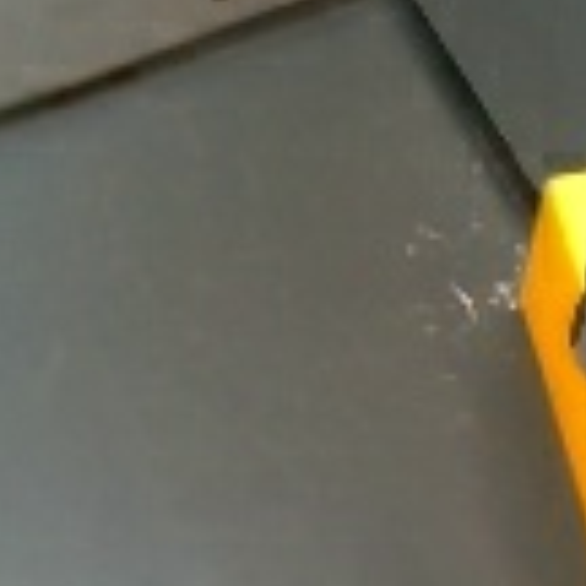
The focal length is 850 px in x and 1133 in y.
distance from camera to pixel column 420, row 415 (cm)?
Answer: 27.5
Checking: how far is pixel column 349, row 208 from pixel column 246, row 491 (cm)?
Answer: 9.6
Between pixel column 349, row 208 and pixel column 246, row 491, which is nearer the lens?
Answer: pixel column 246, row 491
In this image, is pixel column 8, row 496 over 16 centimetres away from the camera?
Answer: yes
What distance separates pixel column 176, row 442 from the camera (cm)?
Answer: 27.2
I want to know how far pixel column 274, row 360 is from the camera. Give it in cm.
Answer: 28.6
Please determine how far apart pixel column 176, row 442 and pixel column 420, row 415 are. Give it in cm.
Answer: 7.8
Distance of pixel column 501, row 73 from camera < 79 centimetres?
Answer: yes
